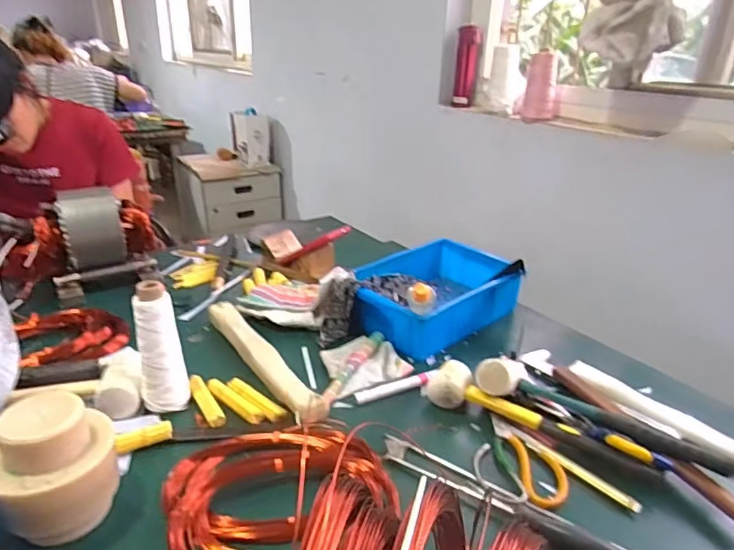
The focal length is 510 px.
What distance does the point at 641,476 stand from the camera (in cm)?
57.0

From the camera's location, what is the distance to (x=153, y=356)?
64.6 centimetres

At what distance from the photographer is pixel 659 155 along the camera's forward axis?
1.056 metres

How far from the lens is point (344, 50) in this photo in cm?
211.3

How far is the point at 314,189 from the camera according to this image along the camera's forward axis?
249.8 cm

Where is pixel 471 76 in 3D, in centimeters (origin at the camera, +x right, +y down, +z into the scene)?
(31.6, -60.2, 155.3)

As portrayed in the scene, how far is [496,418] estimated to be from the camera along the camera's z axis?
2.169 ft

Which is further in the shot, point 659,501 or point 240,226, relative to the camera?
point 240,226

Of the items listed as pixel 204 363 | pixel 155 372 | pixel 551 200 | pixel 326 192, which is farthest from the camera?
pixel 326 192

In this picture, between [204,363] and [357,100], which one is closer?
[204,363]

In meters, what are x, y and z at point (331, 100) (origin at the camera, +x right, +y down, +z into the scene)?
(-0.160, -0.777, 2.274)

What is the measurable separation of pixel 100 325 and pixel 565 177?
108.4cm

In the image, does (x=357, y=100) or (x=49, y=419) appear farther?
(x=357, y=100)

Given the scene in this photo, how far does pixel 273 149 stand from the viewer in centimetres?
282.2

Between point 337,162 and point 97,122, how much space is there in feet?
4.078

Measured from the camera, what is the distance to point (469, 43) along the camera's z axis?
151.6cm

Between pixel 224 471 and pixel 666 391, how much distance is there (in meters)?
0.678

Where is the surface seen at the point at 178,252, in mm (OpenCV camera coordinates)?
(-436, -52, 1182)

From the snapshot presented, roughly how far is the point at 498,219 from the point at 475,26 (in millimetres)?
600

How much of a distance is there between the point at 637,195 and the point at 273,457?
3.130ft

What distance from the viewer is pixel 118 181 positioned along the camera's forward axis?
1.238 m

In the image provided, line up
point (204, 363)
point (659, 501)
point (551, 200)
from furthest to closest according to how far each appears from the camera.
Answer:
point (551, 200) → point (204, 363) → point (659, 501)

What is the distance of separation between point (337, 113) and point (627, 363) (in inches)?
67.52
